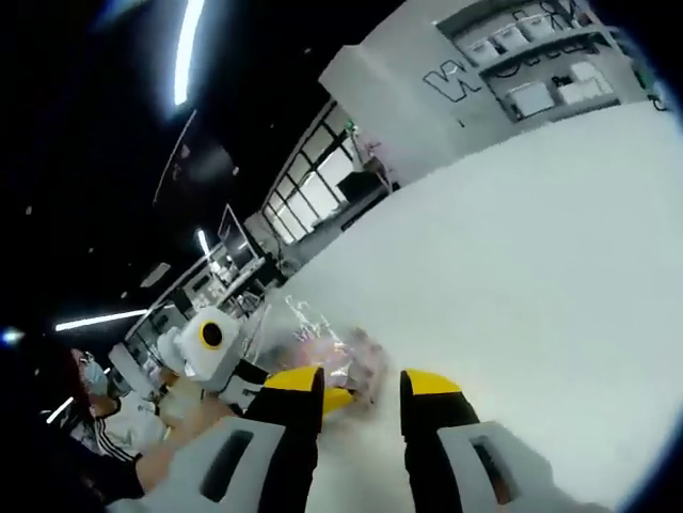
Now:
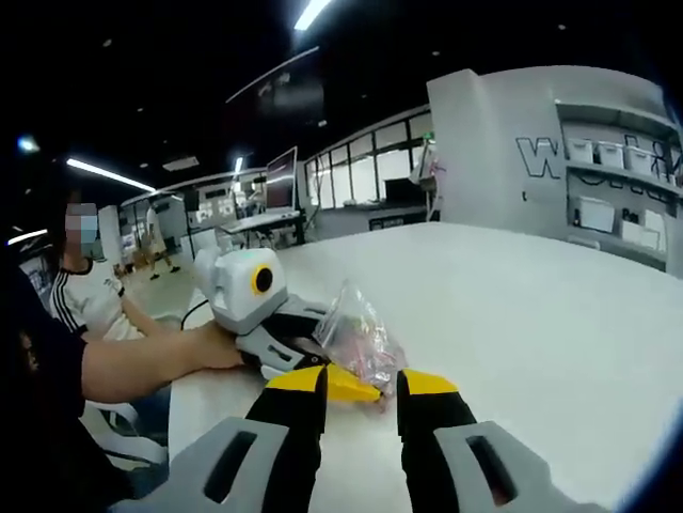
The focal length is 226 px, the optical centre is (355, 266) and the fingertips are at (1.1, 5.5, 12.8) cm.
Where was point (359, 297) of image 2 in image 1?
[302, 306]
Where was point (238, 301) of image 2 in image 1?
[200, 363]
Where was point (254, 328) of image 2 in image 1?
[229, 380]
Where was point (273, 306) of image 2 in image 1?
[238, 353]
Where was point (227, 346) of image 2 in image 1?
[220, 405]
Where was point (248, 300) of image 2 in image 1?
[208, 359]
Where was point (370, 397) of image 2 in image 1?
[348, 396]
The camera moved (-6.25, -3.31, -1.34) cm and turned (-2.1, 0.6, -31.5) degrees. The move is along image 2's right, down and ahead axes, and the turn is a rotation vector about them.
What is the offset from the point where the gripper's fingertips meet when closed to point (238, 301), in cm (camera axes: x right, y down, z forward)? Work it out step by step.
Same point in image 1: (200, 363)
Lens distortion: too large to triangulate
Estimated depth ≈ 16.9 cm
Right of the camera ≈ -9.8 cm
Down from the camera ≈ 2.9 cm
From the fingertips = (right, down, depth) - fingertips = (-9.8, 2.9, 16.9) - (1.1, 5.5, 12.8) = (-10.9, -2.6, 4.1) cm
Between the fingers? no
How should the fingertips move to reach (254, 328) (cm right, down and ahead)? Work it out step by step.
Same point in image 1: (229, 380)
Lens distortion: too large to triangulate
Estimated depth ≈ 18.7 cm
Right of the camera ≈ -9.3 cm
Down from the camera ≈ 5.7 cm
From the fingertips = (right, down, depth) - fingertips = (-9.3, 5.7, 18.7) - (1.1, 5.5, 12.8) = (-10.4, 0.2, 5.9) cm
Between the fingers? no
